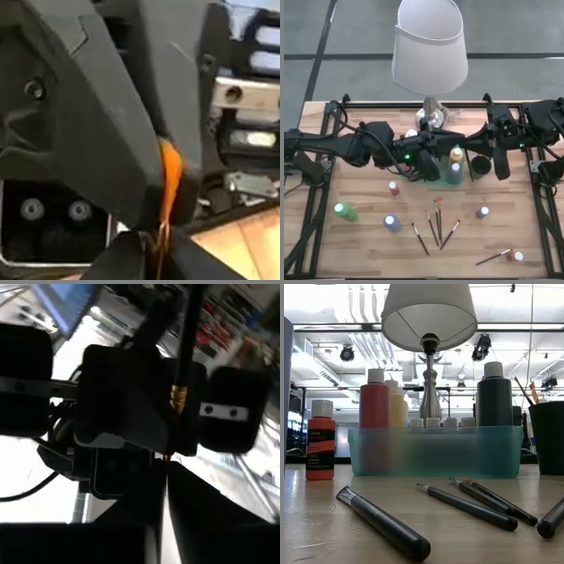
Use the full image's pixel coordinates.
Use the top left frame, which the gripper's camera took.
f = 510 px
Judge whether the spot at pixel 72,176 lies more than 8 centimeters away from the camera. Write 1 for yes and 0 for no. 1
Report the depth value at the spot at pixel 37,162. (Unit: centimeters) 13.9 centimeters.
How far off is the spot at pixel 50,252 from whoever took this picture (centimeters)? 18.5 centimeters.
Please tell me the depth of the spot at pixel 269,72 as seen from the camera. (Unit: centimeters) 18.4 centimeters.
For this image, determine the depth of the spot at pixel 185,206. (Unit: centimeters) 8.9 centimeters.
Which sits closer to the camera, the spot at pixel 166,83 or the spot at pixel 135,3, in this frame? The spot at pixel 166,83.
